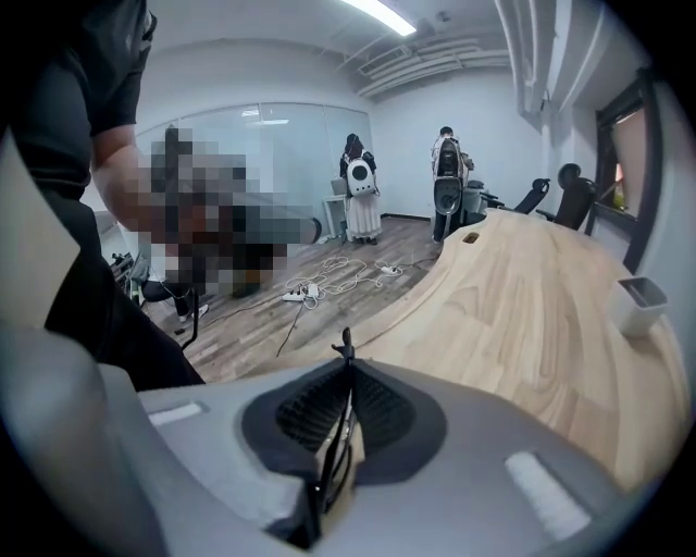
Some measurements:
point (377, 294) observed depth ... 1.49 metres.
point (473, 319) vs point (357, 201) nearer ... Point (473, 319).
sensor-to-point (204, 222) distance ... 0.12 metres.
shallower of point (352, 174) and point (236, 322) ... Point (236, 322).
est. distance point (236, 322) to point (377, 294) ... 1.38 metres.
